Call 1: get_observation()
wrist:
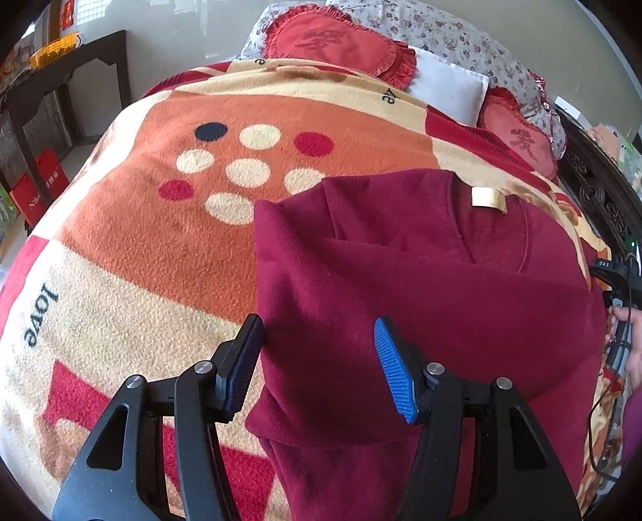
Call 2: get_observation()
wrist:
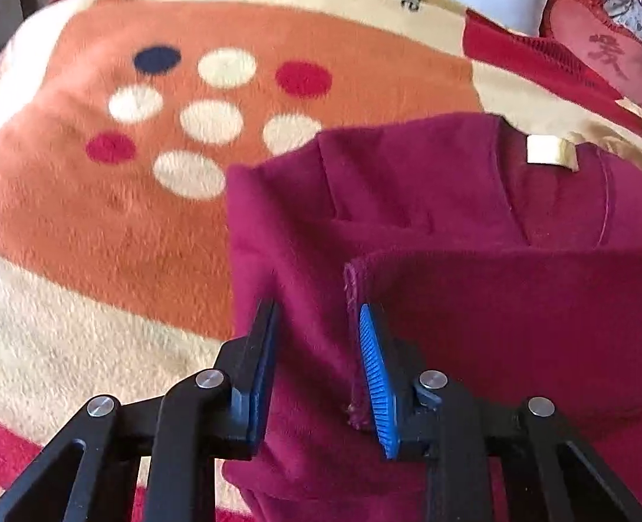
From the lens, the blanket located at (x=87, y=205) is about 17 centimeters away.
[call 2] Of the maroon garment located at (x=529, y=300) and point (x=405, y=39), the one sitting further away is point (x=405, y=39).
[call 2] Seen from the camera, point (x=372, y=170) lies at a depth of 19 centimeters.
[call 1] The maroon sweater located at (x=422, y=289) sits 15 centimeters from the camera.
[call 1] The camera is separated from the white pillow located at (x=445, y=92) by 50 centimeters.
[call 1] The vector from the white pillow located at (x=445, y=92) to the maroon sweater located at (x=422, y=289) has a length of 67 centimeters.
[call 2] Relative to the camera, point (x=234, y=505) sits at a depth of 13 centimeters.
